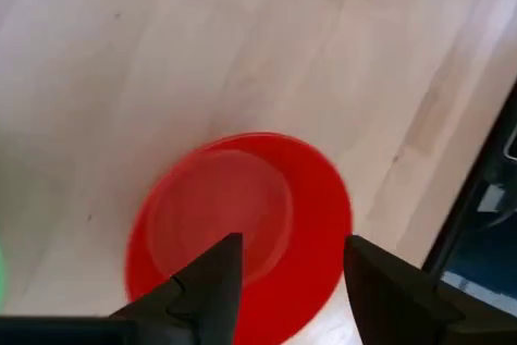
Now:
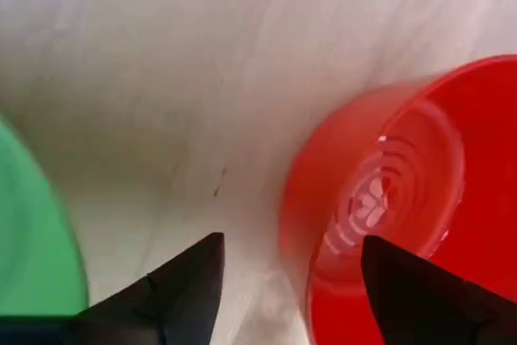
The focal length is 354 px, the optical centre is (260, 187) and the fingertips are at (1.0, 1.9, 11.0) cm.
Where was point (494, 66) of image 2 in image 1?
[273, 138]
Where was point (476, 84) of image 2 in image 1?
[271, 147]
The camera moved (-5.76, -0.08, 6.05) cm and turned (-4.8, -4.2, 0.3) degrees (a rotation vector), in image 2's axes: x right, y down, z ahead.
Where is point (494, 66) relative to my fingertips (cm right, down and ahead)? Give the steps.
Same point in image 1: (273, 138)
Lens distortion: small
Corrected for the turn = (273, 138) rotated by (4.8, 4.2, -0.3) degrees = (299, 107)
Shift in x = 299 - 494 = -195 px
Pixels from centre = 299 - 260 = 39 px
Depth = (focal length * move right - pixels from centre * move ahead) / shift = (354 * (-5.76) - 39 * 6.05) / (-195) = (-2039.04 - 235.95) / (-195) = -2274.99 / (-195) = 11.7 cm
Right of the camera: about 7.9 cm
Down from the camera: about -4.0 cm
From the fingertips = (right, down, depth) - fingertips = (7.9, -4.0, 11.7) - (1.0, 1.9, 11.0) = (6.9, -5.9, 0.7) cm
Between the fingers? no
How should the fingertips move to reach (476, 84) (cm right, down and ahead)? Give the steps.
Same point in image 1: (271, 147)
Lens distortion: small
Corrected for the turn = (271, 147) rotated by (4.8, 4.2, -0.3) degrees = (297, 116)
Shift in x = 297 - 476 = -179 px
Pixels from centre = 297 - 260 = 37 px
Depth = (focal length * move right - pixels from centre * move ahead) / shift = (354 * (-5.76) - 37 * 6.05) / (-179) = (-2039.04 - 223.85) / (-179) = -2262.89 / (-179) = 12.6 cm
Right of the camera = (x - centre x) * depth / focal length = (476 - 260) * 12.6 / 354 = 7.7 cm
Down from the camera = (y - centre y) * depth / focal length = (84 - 187) * 12.6 / 354 = -3.7 cm
From the fingertips = (right, down, depth) - fingertips = (7.7, -3.7, 12.6) - (1.0, 1.9, 11.0) = (6.7, -5.6, 1.6) cm
Between the fingers? no
